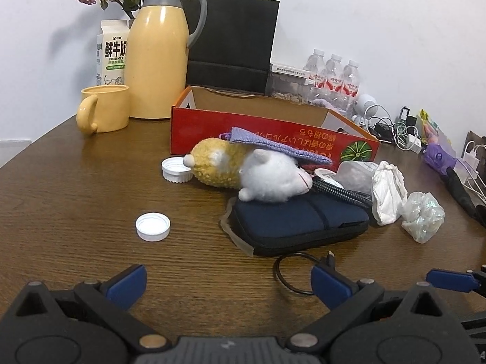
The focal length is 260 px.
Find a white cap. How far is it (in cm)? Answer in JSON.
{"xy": [153, 227], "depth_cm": 21.2}
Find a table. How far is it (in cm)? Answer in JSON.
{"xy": [58, 197], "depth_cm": 24.2}
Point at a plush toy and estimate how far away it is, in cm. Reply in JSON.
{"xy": [248, 174], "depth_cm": 21.8}
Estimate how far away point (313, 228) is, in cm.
21.6
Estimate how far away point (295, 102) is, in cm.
54.1
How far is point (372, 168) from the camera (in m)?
0.311
